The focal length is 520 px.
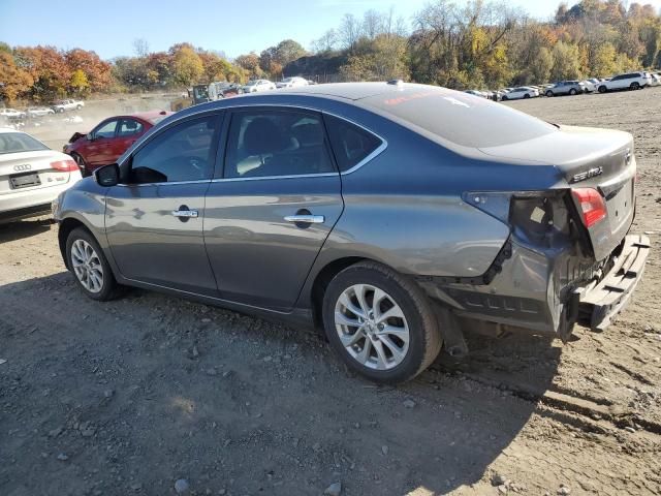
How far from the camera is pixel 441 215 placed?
266 cm

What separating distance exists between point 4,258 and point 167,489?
5435 millimetres

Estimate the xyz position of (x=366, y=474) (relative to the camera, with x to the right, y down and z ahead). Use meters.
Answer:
(0.17, 1.09, 2.51)

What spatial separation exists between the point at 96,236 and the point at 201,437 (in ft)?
8.32

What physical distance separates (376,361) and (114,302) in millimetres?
2880

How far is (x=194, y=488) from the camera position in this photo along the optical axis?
2.52 meters

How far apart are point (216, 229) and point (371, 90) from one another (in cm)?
143

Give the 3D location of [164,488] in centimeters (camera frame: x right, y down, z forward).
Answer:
(-81, 117, 253)

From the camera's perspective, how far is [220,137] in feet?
12.2

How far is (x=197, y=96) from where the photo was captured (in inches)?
1734

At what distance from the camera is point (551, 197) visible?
2.45 m

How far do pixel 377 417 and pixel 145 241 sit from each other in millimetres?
2397

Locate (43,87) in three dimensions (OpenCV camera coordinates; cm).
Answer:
(-3850, -2157, 6988)

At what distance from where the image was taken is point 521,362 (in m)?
3.28

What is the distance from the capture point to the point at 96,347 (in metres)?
4.00

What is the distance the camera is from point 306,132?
10.9 ft

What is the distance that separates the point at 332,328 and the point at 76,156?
1128 cm

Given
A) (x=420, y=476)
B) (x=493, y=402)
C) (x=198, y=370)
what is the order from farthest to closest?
(x=198, y=370), (x=493, y=402), (x=420, y=476)

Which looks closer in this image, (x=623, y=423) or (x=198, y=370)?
(x=623, y=423)

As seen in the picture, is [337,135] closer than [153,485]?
No

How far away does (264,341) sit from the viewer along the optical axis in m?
3.87

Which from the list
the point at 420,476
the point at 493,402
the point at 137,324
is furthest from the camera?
the point at 137,324
